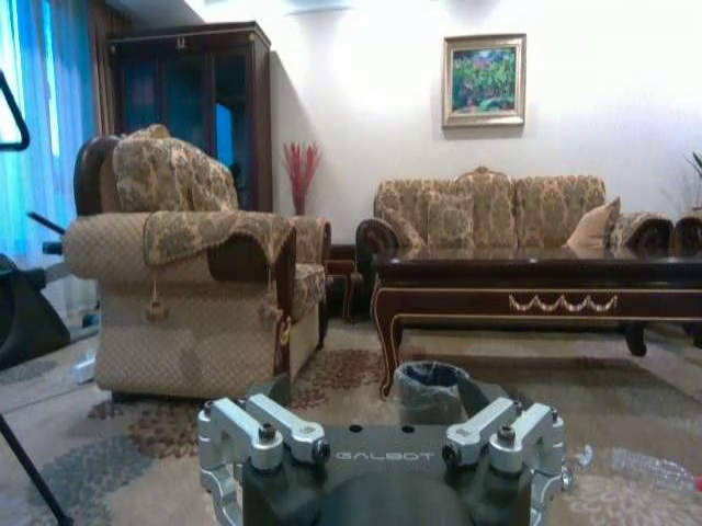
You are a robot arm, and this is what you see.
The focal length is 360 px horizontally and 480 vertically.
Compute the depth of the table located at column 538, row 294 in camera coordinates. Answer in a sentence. In this image, the depth of the table located at column 538, row 294 is roughly 1.53 metres.
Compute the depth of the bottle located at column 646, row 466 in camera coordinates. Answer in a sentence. In this image, the depth of the bottle located at column 646, row 466 is roughly 1.15 metres.
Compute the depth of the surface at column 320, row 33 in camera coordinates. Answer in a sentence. In this image, the depth of the surface at column 320, row 33 is roughly 3.56 metres.
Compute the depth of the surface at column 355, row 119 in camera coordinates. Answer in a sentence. In this image, the depth of the surface at column 355, row 119 is roughly 3.56 metres.
